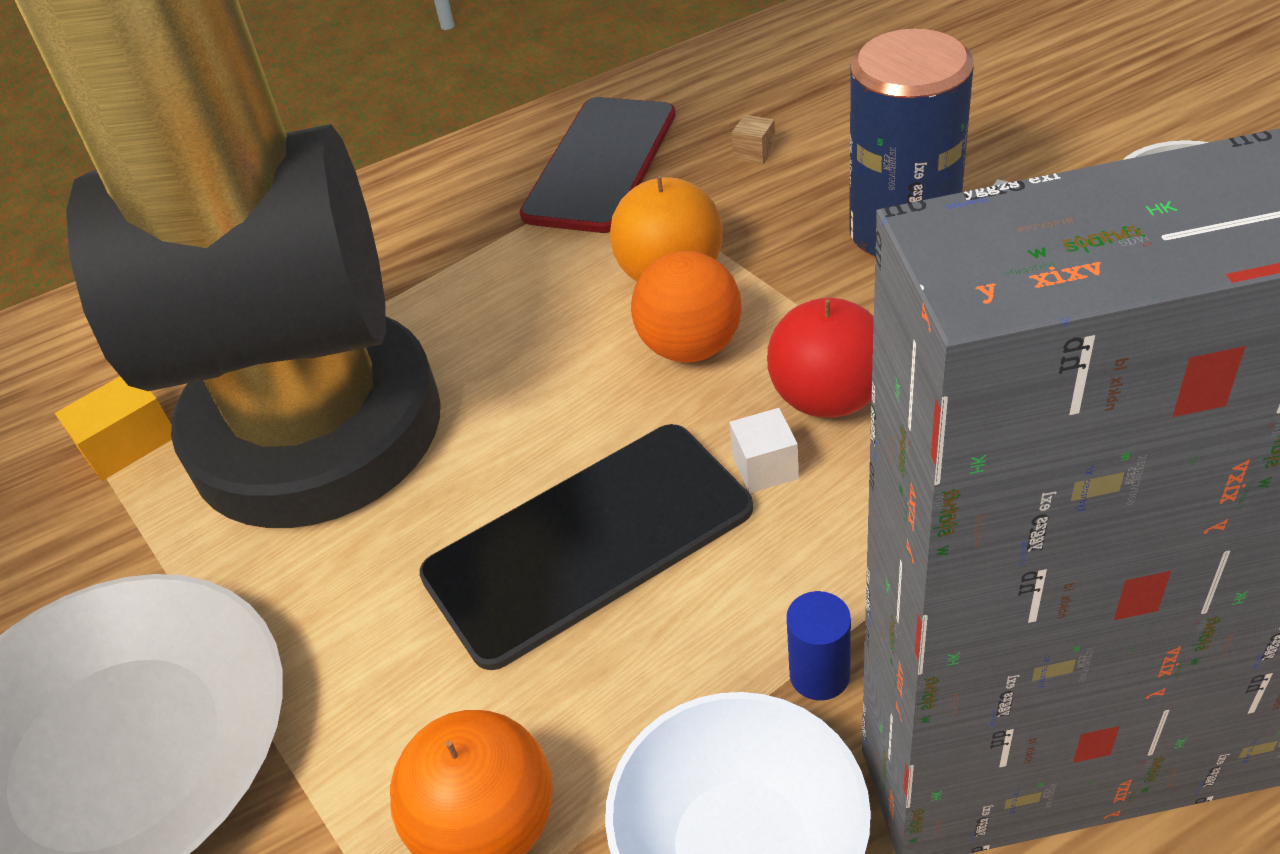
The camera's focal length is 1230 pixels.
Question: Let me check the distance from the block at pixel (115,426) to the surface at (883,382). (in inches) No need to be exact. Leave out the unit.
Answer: 19

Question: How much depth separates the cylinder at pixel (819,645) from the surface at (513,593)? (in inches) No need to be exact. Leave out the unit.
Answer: 3

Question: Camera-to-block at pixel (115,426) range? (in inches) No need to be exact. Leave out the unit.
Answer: 27

